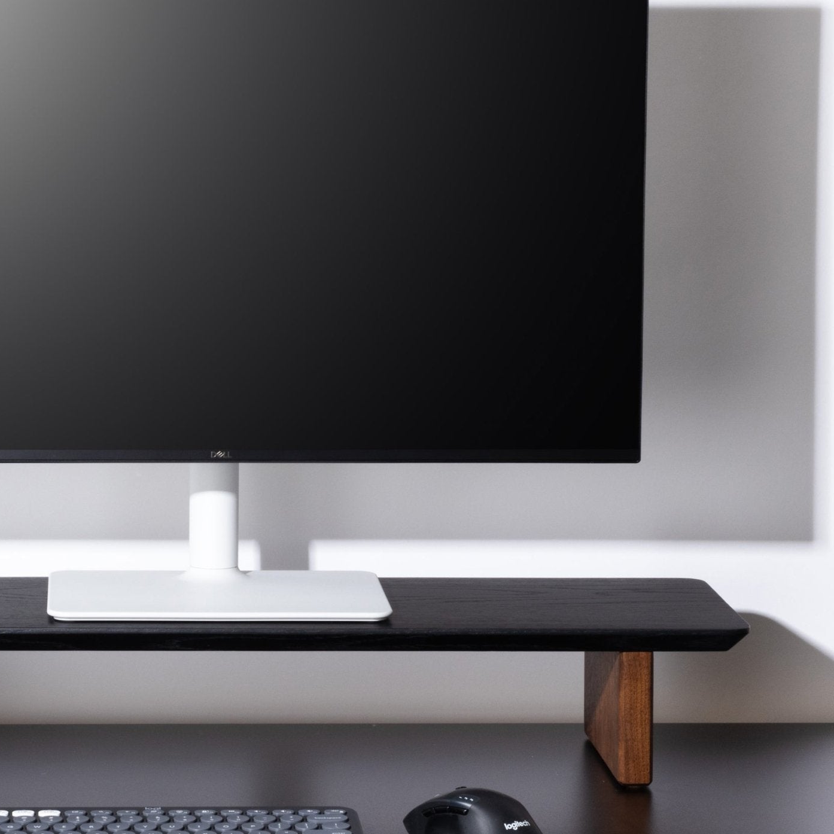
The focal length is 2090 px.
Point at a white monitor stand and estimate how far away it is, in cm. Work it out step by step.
Location: (214, 577)
Endpoints: (52, 577), (379, 581)
Size in pixels = sqrt((379 - 52)**2 + (581 - 577)**2) = 327 px
Actual size ~ 24.0 cm
Distance from the camera = focal length * actual size / size in pixels = 2090 * 24.0 / 327 = 153.4 cm
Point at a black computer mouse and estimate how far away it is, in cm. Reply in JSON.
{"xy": [475, 825], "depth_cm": 137.4}
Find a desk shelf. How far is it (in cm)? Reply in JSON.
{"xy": [414, 622], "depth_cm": 150.7}
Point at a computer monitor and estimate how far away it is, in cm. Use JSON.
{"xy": [218, 235], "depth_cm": 149.8}
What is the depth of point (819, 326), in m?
1.659
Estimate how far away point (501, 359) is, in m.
1.506
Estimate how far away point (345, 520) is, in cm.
167.4
